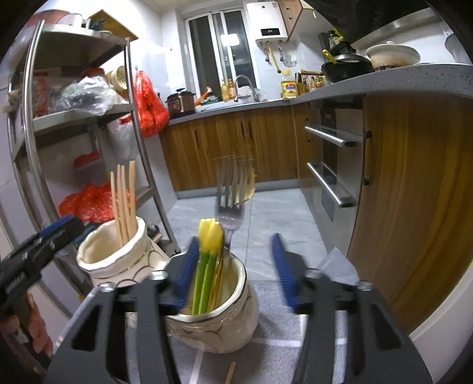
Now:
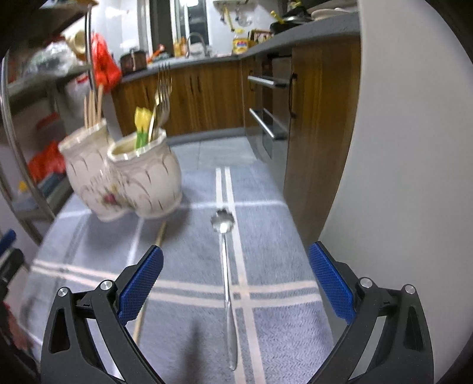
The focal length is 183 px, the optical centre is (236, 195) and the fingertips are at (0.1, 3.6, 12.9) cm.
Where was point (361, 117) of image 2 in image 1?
out of view
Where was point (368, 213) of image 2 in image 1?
out of view
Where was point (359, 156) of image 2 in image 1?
out of view
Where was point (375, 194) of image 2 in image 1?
out of view
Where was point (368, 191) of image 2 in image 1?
out of view
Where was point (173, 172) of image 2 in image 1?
[251, 314]
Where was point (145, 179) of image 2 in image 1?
[214, 337]
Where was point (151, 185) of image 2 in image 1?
[222, 341]
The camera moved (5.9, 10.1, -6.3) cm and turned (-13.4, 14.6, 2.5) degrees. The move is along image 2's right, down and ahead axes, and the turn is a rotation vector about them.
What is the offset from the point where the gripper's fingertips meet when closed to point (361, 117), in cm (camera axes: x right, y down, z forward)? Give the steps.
In image 1: out of view, so can't triangulate
Estimated depth ≈ 13.5 cm
Right of the camera ≈ 12.1 cm
Down from the camera ≈ -7.6 cm
Offset = (right, down, depth) − fingertips = (12.1, -7.6, 13.5) − (0.1, 3.6, 12.9) = (12.0, -11.2, 0.6) cm
If I closed now, would that point be between the fingertips? no
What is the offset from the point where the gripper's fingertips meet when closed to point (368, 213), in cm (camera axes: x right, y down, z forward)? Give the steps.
In image 1: out of view, so can't triangulate
Estimated depth ≈ 15.1 cm
Right of the camera ≈ 13.5 cm
Down from the camera ≈ 1.9 cm
Offset = (right, down, depth) − fingertips = (13.5, 1.9, 15.1) − (0.1, 3.6, 12.9) = (13.4, -1.7, 2.2) cm
If I closed now, would that point be between the fingertips? no
